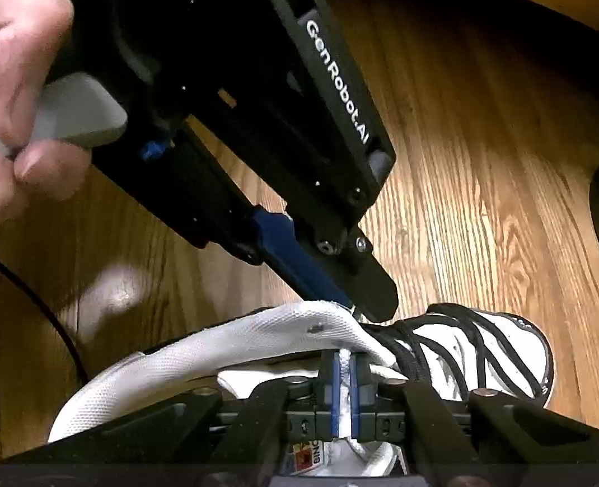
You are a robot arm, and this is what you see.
Quick one: depth of the point at x=566, y=396? No need to be exact. Use a full sentence. Along the camera's viewing axis, the point at x=566, y=396 is 28 centimeters out.
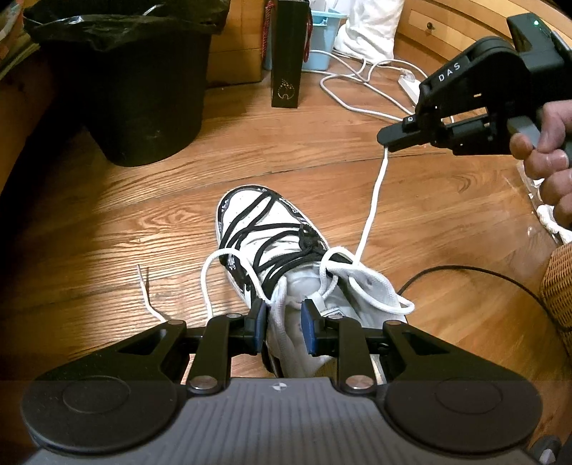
Quick one: depth of the point at x=89, y=136? No need to be exact. Use a full sentence. Along the camera's viewing axis, the point at x=89, y=136 is 42 centimeters out.
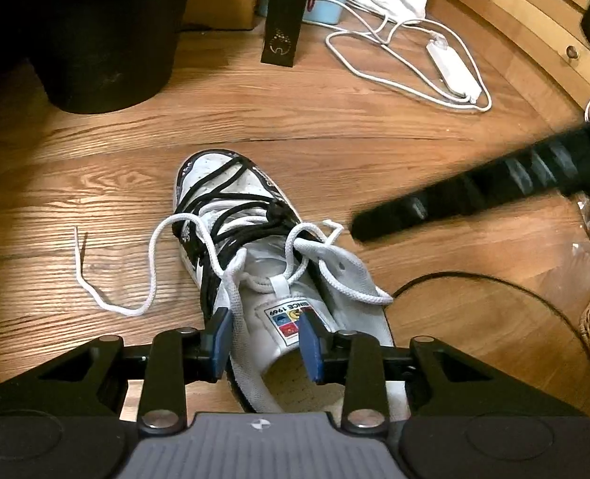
Quick one: depth of the point at x=416, y=331? No need to be exact. Use a full sentence. Along the camera's viewing axis, the point at x=416, y=331 is 31 centimeters out.
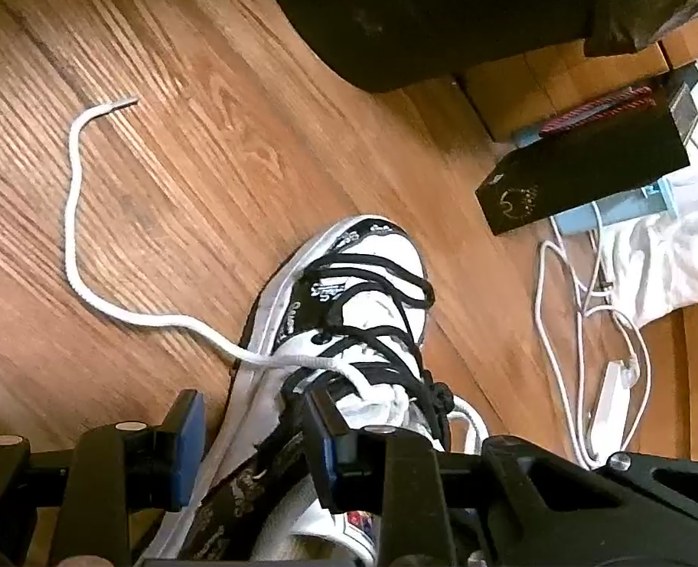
Quick one: depth of the point at x=233, y=112? No need to be exact. Use a full sentence. Along the camera's viewing axis, the point at x=233, y=112 is 33 centimeters out.
